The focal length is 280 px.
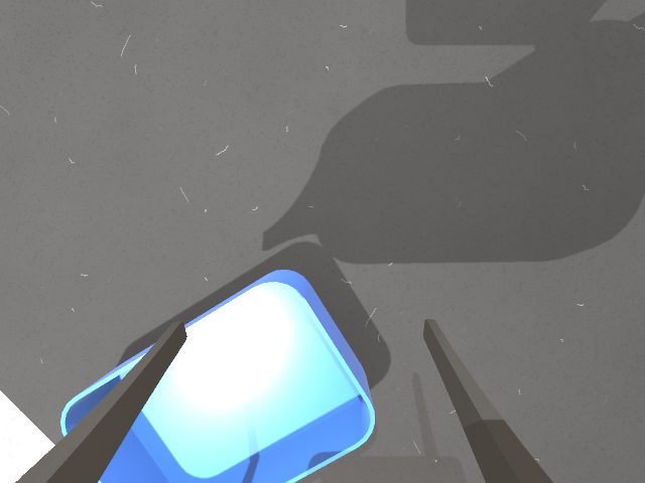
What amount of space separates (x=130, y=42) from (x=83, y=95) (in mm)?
37

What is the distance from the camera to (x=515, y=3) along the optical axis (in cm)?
13.8

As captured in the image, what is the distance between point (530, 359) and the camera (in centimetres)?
15.3

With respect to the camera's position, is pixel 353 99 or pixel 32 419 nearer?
pixel 353 99

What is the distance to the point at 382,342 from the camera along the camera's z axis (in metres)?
0.155

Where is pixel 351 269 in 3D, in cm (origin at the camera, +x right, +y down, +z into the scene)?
(1.6, 1.5, 15.1)

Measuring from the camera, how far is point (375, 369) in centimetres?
15.6

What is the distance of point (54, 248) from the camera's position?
15.4cm

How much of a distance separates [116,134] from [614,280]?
0.278m

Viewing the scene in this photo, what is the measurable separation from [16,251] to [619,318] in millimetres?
334

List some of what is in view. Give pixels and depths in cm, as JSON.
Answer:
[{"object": "tray", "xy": [245, 394], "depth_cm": 15.6}]

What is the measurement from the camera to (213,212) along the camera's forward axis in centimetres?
15.0

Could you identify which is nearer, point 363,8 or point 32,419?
point 363,8

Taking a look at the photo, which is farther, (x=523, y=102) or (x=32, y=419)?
(x=32, y=419)

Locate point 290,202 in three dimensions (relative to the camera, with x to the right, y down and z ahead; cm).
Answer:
(-1.7, -2.1, 14.9)

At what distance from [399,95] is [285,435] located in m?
0.196

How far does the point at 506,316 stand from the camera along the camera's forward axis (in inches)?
5.97

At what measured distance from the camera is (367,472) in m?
0.162
